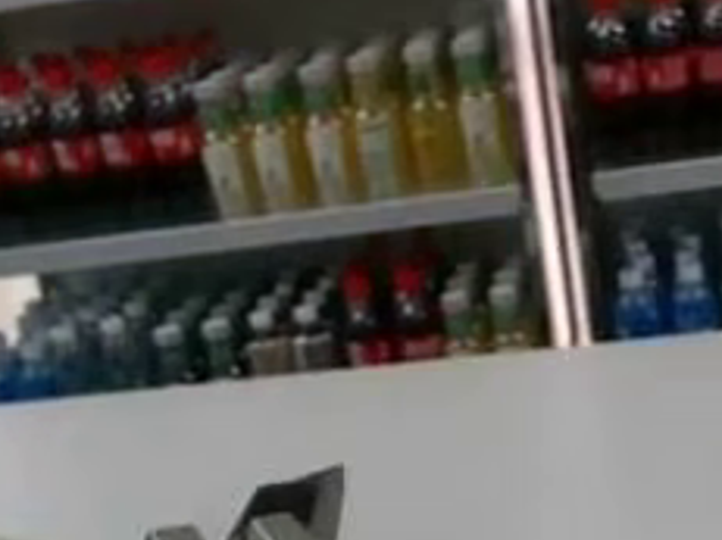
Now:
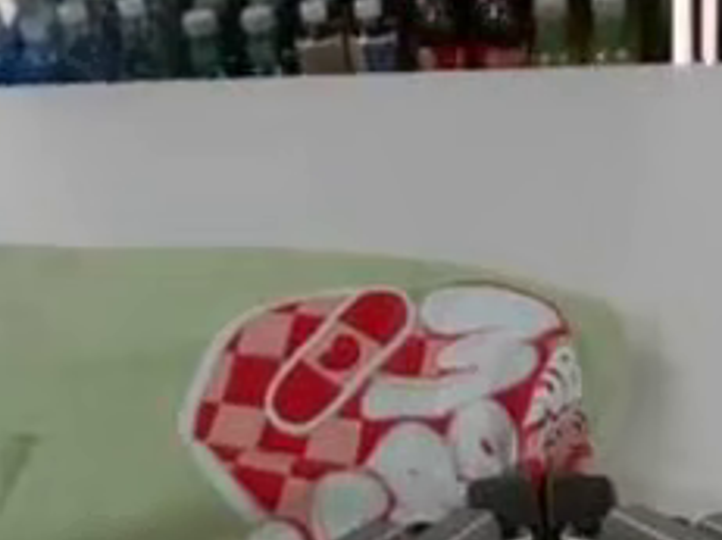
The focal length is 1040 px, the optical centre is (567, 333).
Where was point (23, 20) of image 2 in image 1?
[24, 343]
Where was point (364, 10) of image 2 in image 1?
[303, 316]
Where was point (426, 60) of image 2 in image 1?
[355, 354]
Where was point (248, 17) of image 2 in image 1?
[208, 327]
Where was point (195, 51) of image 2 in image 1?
[164, 358]
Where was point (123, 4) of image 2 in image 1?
[106, 325]
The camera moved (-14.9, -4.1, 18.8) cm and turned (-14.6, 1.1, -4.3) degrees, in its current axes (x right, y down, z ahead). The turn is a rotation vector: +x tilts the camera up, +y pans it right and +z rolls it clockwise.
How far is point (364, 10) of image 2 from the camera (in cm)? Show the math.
Same point in image 1: (303, 316)
Lens distortion: small
Corrected for the turn = (303, 316) rotated by (14.6, -1.1, 4.3) degrees = (283, 21)
Shift in x = 283 - 364 = -81 px
Pixels from centre = 283 - 567 = -284 px
Depth = (focal length · move right - pixels from centre · move ahead) / shift = (1040 · (-14.9) - (-284) · 18.8) / (-81) = (-15496 - (-5339.2)) / (-81) = -10156.8 / (-81) = 125.4 cm
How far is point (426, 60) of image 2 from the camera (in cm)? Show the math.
Same point in image 1: (355, 354)
Lens distortion: small
Corrected for the turn = (355, 354) rotated by (14.6, -1.1, 4.3) degrees = (337, 67)
Shift in x = 337 - 426 = -89 px
Pixels from centre = 337 - 567 = -230 px
Depth = (focal length · move right - pixels from centre · move ahead) / shift = (1040 · (-14.9) - (-230) · 18.8) / (-89) = (-15496 - (-4324)) / (-89) = -11172 / (-89) = 125.5 cm
